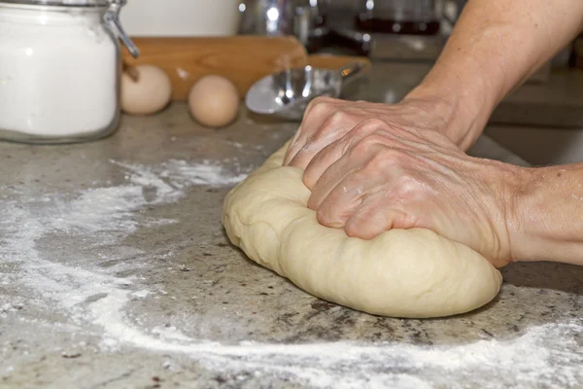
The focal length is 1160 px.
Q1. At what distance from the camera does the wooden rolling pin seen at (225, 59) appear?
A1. 1340 mm

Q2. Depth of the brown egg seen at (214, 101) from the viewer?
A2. 1236 mm

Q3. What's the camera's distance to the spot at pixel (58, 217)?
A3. 945 mm

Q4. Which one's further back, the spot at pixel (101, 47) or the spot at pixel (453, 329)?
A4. the spot at pixel (101, 47)

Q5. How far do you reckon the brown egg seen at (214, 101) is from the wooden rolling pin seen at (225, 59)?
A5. 119 mm

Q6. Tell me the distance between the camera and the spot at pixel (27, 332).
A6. 778 mm

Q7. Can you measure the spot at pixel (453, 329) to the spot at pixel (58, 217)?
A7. 341 mm

